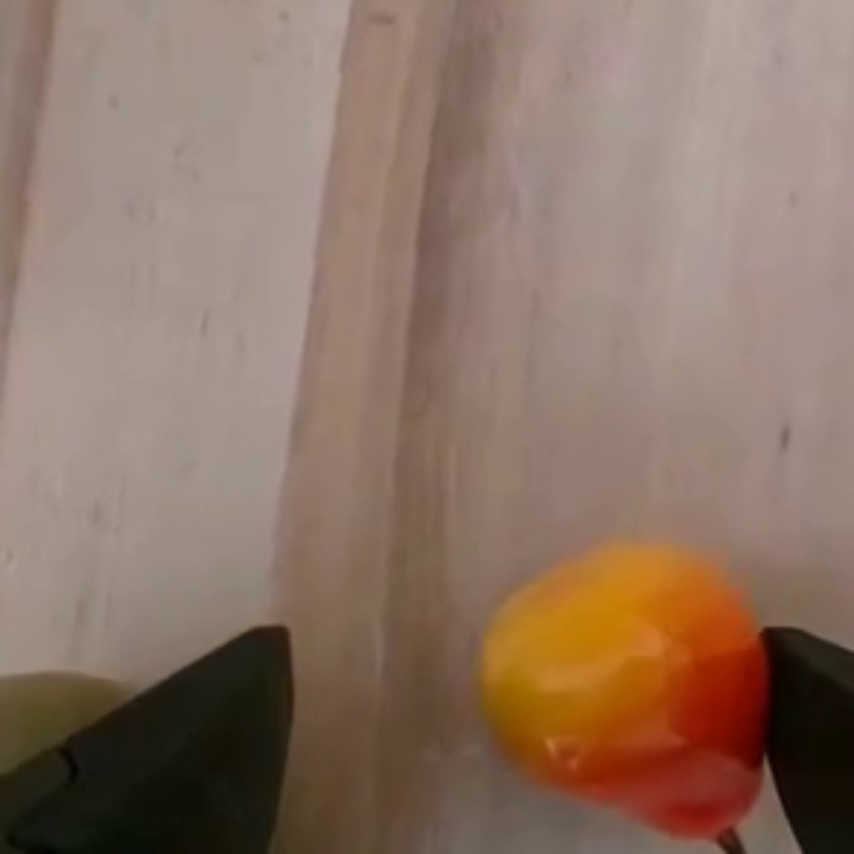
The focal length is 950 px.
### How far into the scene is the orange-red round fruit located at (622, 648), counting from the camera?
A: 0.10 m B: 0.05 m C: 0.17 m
A

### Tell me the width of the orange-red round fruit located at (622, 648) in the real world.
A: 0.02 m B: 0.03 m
B

